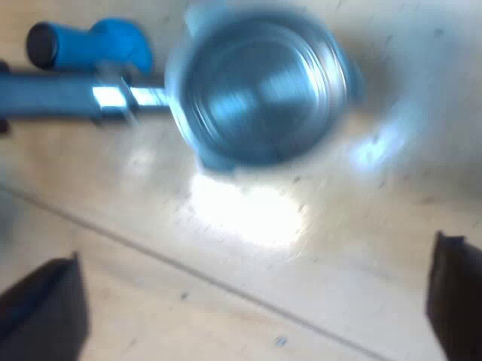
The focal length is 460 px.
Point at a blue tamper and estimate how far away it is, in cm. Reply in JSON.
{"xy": [90, 43], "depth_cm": 26.2}
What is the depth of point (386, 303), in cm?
26.3
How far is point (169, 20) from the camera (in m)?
0.289
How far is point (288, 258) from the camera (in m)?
0.280
